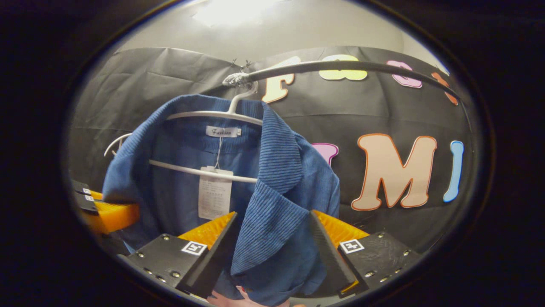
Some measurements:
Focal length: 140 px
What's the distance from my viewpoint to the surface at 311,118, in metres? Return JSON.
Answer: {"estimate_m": 0.523}
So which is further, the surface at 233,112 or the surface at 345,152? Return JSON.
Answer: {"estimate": "surface at 345,152"}
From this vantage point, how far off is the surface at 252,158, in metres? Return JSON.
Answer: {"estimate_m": 0.184}
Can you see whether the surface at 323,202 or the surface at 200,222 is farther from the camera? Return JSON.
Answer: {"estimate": "surface at 323,202"}
